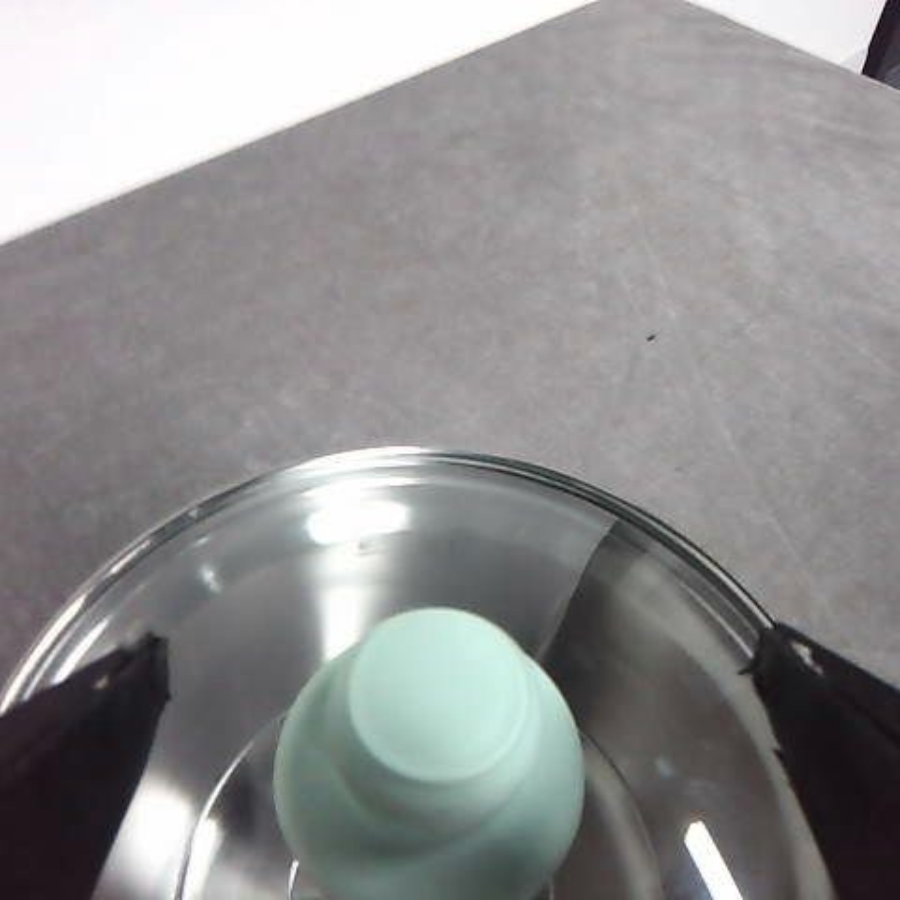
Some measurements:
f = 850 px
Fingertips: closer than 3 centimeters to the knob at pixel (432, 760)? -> yes
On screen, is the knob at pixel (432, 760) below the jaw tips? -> yes
